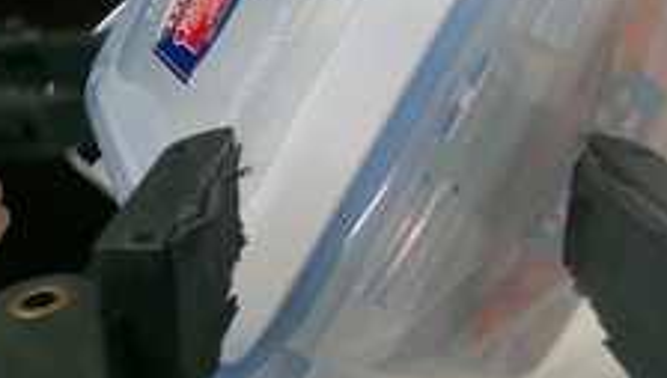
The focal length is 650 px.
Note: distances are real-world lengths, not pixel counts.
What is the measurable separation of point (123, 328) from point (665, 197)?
68mm

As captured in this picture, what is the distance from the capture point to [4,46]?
272mm

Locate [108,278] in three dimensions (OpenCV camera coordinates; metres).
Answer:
(-0.025, 0.010, 0.075)

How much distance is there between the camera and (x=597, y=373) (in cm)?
32.5

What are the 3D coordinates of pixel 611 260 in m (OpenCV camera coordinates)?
(0.039, 0.010, 0.089)

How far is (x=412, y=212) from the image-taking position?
106mm

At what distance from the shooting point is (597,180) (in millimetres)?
92

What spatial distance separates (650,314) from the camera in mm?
80

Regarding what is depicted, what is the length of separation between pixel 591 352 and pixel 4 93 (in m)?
0.294

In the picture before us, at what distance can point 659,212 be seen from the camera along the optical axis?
0.079 meters

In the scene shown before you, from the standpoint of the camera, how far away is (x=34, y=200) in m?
1.156

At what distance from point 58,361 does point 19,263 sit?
48.57 inches

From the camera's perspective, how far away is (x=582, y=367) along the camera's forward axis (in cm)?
33.1

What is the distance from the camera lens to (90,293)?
0.074m

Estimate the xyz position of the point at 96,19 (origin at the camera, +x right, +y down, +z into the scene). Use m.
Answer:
(-0.423, -0.304, 1.148)
